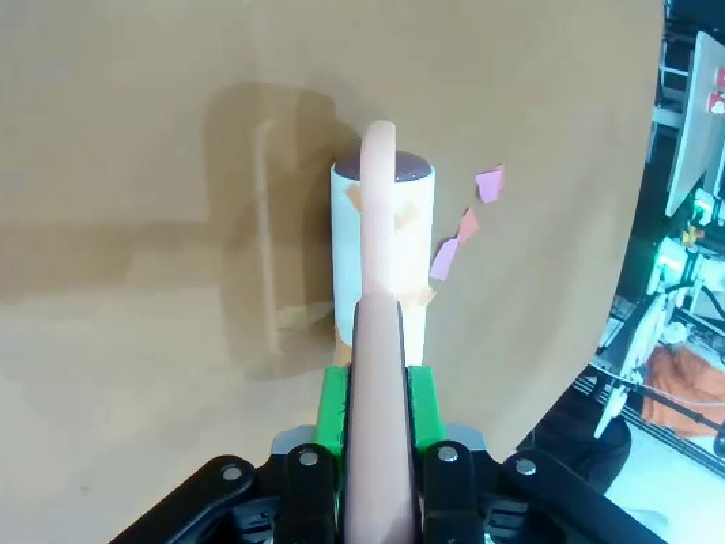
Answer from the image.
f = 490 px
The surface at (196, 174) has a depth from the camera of 16.5 centimetres.
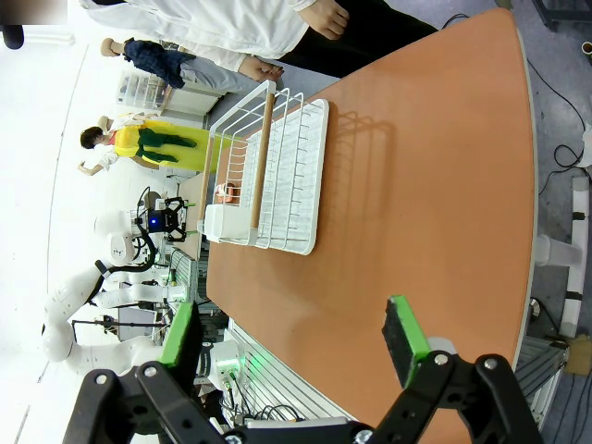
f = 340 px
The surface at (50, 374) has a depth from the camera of 300.4 centimetres.
